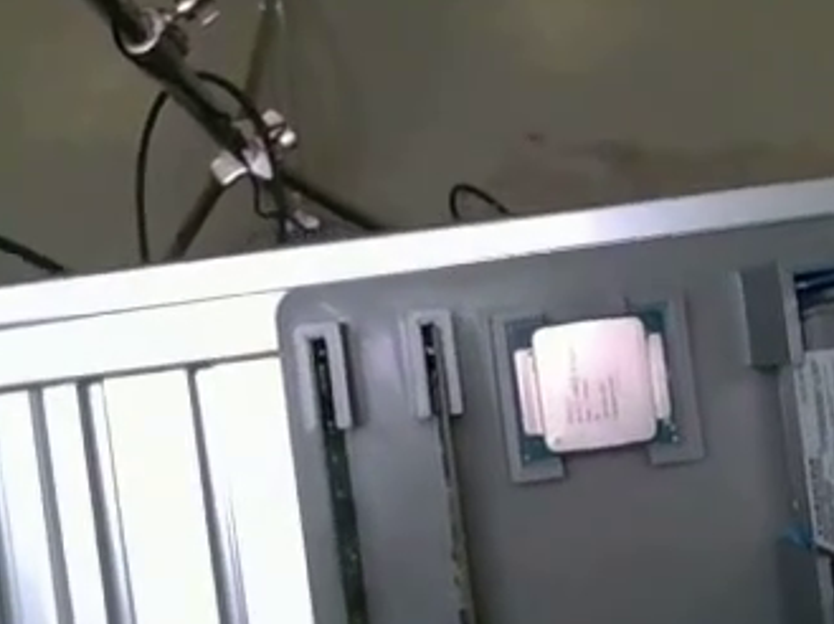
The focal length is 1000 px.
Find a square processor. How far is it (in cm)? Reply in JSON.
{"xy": [589, 376], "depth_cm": 33.2}
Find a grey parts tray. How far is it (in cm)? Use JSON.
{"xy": [617, 564], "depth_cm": 34.4}
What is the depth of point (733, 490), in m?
0.34
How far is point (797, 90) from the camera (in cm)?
121.7
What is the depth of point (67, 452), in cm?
35.3
